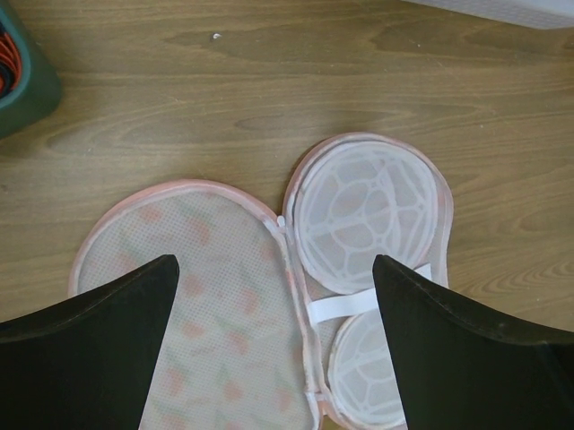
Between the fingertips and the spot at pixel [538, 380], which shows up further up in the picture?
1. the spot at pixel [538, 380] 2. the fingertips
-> 2
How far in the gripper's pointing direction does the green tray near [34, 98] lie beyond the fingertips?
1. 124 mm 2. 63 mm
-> 1
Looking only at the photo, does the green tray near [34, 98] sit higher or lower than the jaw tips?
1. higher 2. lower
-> 1
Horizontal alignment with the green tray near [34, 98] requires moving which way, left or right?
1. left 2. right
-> 1
